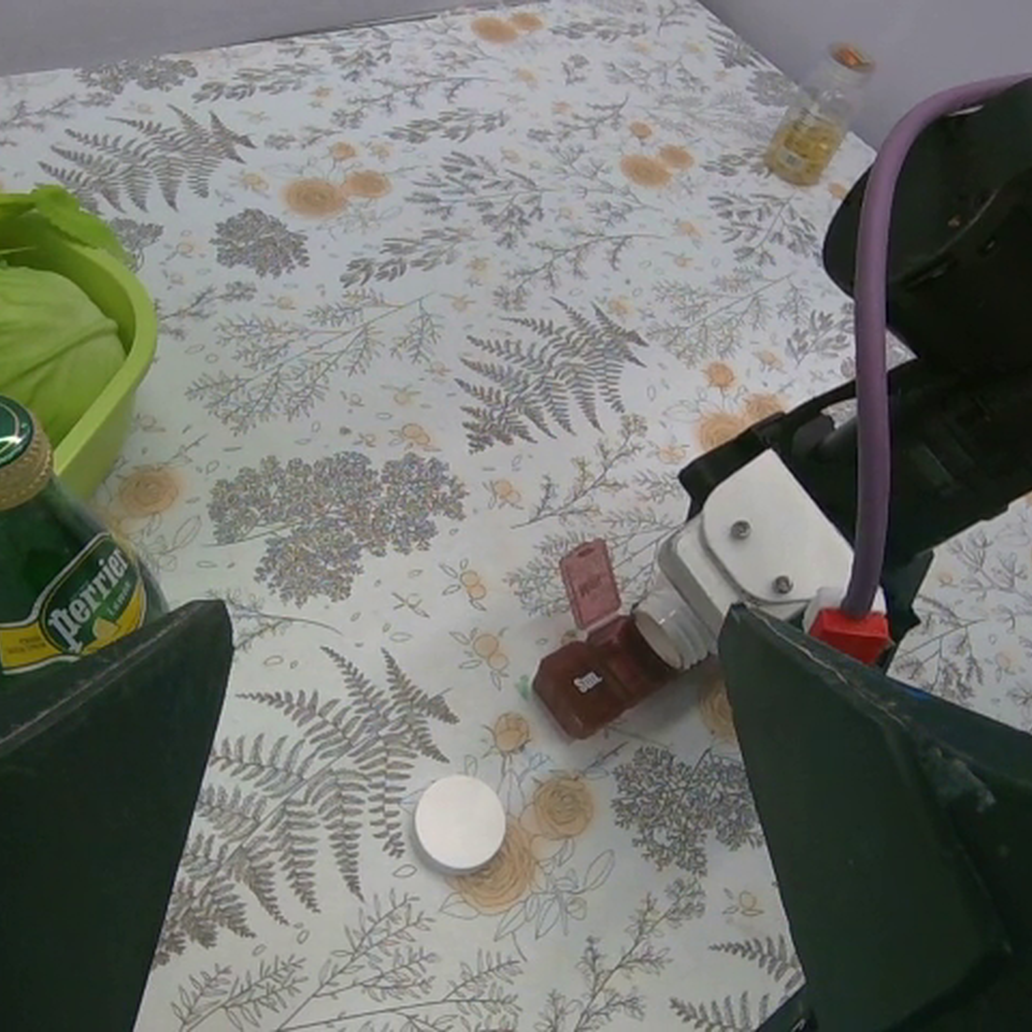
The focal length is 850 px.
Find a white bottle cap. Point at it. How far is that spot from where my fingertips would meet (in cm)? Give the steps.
Where the fingertips would meet: pixel (476, 626), depth ≈ 14.9 cm
White bottle cap: pixel (461, 815), depth ≈ 35.2 cm
Forward = object depth - fingertip depth = 35.2 - 14.9 = 20.3 cm
Right of the fingertips ≈ -0.8 cm
Down from the fingertips ≈ 10.4 cm
Straight-line distance = √(forward² + right² + down²) = √(20.3² + (-0.8)² + 10.4²) = 22.8 cm
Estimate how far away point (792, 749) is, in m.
0.118
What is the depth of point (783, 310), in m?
0.594
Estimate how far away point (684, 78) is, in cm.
74.5
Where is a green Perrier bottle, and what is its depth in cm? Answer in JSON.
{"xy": [50, 590], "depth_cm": 24.2}
